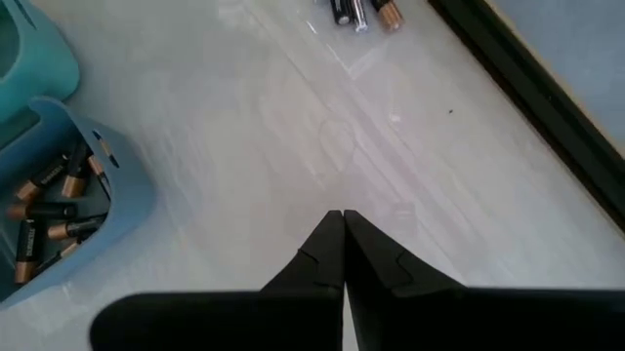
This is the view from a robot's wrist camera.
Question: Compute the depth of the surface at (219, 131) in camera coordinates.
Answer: Roughly 25.4 cm

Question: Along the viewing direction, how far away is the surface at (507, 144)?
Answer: Roughly 23.0 cm

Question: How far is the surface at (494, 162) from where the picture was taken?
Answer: Roughly 23.0 cm

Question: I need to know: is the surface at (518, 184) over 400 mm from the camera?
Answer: No

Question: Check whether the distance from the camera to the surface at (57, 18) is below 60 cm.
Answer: Yes

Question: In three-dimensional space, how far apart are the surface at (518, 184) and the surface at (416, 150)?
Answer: Roughly 7.6 cm

